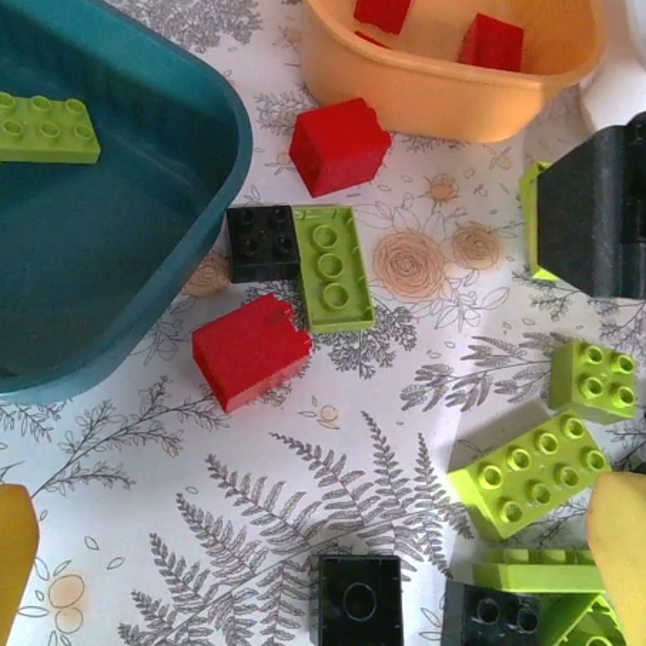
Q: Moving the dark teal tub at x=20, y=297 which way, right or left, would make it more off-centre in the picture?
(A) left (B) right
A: (A)
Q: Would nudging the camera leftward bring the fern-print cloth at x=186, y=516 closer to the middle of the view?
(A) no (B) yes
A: (B)
